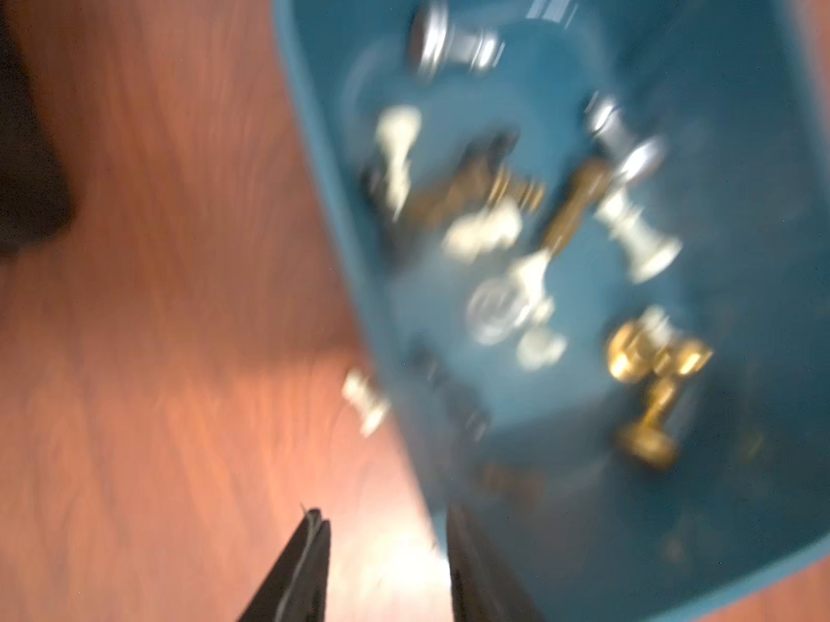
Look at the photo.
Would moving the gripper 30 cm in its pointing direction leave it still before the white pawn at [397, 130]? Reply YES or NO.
NO
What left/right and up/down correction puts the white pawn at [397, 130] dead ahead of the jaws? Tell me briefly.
Just 0.2 cm right and 8.6 cm up.
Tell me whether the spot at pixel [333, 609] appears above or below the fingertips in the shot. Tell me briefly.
The spot at pixel [333, 609] appears below the fingertips in the shot.
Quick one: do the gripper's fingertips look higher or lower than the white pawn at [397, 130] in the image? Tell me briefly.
The gripper's fingertips are lower in the image.
